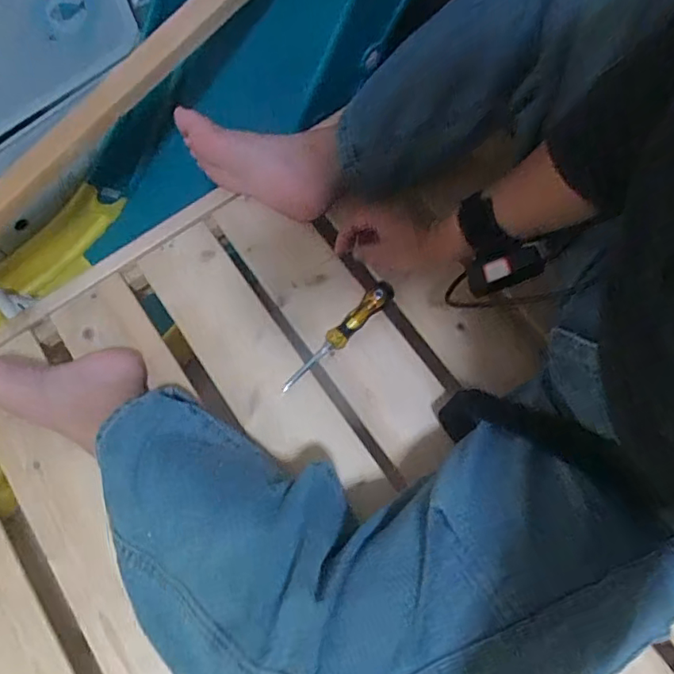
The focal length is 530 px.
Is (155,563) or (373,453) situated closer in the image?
(155,563)

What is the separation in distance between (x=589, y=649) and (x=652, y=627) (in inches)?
2.36

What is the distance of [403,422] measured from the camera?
58.6cm

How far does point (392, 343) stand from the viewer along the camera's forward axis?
0.61 meters

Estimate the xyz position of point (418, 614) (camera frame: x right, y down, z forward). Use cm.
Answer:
(5.3, 18.2, 34.6)

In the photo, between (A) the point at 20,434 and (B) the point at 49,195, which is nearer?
(A) the point at 20,434

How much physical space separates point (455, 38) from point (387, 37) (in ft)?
0.76

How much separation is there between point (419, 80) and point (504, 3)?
10.7cm

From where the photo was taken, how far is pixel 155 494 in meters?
0.45

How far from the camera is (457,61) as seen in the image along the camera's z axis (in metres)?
0.56

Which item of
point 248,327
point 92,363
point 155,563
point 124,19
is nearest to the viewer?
point 155,563

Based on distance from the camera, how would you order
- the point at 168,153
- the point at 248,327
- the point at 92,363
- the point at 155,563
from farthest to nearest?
the point at 168,153 > the point at 248,327 > the point at 92,363 > the point at 155,563

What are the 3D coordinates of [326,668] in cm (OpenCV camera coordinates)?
(-0.7, 20.6, 32.9)

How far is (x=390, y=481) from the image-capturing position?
22.07 inches

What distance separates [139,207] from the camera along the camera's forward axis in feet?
3.47

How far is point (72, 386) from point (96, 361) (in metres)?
0.04

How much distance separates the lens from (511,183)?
498 millimetres

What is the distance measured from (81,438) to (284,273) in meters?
0.28

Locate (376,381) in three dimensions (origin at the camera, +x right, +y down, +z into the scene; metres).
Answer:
(0.044, 0.051, 0.598)

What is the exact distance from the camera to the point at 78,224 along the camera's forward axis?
39.75 inches

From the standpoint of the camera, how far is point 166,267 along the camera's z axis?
640 millimetres

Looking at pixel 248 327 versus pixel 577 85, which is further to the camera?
pixel 248 327

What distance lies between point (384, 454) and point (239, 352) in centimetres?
20.3
